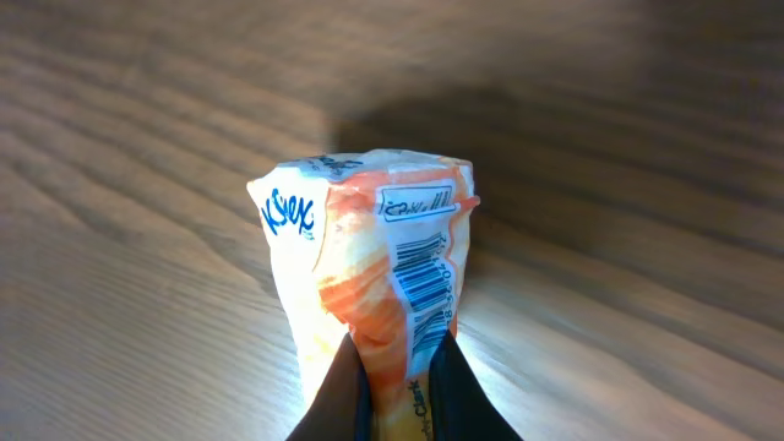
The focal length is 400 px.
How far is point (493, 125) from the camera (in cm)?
11.9
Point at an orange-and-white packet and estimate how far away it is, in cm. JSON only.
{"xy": [365, 212], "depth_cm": 7.8}
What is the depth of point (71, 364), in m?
0.178
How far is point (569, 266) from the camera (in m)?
0.117
